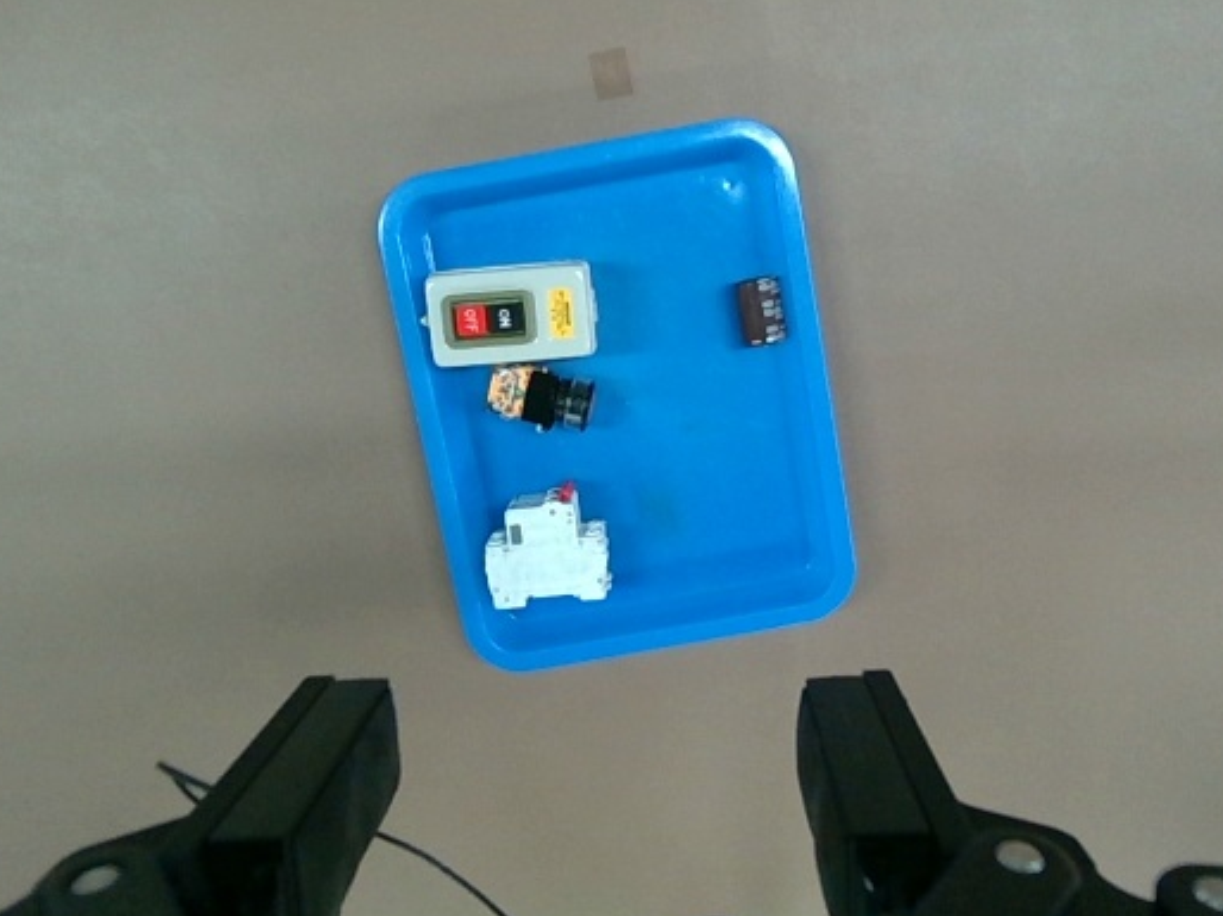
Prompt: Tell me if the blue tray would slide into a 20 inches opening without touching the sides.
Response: yes

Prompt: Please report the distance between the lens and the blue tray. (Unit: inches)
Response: 24.8

